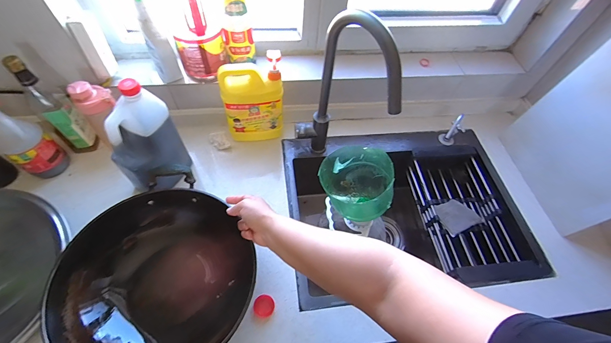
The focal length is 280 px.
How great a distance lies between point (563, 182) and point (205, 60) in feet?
2.98

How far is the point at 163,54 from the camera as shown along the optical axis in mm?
643

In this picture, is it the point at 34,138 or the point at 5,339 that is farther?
the point at 34,138

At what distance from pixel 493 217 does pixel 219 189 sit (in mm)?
716

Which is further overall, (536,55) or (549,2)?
(536,55)

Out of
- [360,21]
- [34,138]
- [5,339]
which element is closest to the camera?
[360,21]

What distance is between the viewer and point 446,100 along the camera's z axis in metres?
0.86

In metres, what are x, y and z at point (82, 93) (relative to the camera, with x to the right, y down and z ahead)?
(-0.468, -0.164, 0.596)

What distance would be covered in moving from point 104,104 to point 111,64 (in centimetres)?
10.6

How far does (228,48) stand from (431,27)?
540mm

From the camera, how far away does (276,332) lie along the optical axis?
554 mm

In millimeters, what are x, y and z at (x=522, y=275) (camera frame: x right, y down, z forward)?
(496, 240, 653)

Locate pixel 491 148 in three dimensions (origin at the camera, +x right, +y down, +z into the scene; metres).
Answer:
(0.536, -0.066, 0.819)

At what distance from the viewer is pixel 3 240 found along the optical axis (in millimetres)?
574

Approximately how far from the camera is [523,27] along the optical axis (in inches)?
30.36

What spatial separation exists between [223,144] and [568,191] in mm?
873

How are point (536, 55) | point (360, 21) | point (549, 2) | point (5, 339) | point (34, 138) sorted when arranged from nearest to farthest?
point (360, 21)
point (5, 339)
point (34, 138)
point (549, 2)
point (536, 55)

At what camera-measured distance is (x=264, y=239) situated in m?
0.45

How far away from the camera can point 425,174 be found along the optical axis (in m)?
0.88

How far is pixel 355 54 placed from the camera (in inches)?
32.32

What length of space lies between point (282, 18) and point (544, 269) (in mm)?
875

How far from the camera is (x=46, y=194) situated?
2.144 ft
